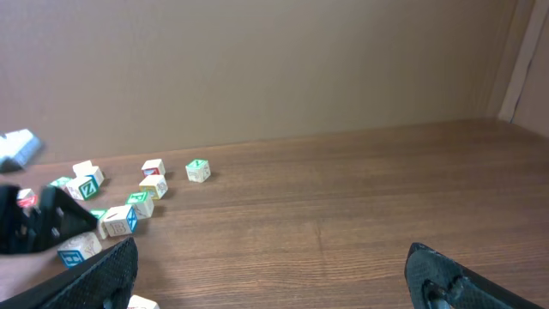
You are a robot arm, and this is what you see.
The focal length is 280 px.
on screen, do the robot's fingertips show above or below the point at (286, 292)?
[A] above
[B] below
[A] above
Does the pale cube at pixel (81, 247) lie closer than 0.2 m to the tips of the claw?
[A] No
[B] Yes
[A] No
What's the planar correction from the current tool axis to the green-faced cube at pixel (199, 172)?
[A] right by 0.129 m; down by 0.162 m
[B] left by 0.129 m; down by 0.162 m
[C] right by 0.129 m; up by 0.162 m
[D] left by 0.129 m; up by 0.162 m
[B] left by 0.129 m; down by 0.162 m
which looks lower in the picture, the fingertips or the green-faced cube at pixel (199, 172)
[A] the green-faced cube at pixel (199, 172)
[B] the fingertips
[B] the fingertips
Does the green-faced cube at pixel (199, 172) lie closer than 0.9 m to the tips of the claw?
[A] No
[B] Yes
[B] Yes
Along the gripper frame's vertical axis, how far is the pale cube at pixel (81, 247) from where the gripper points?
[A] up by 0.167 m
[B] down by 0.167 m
[B] down by 0.167 m
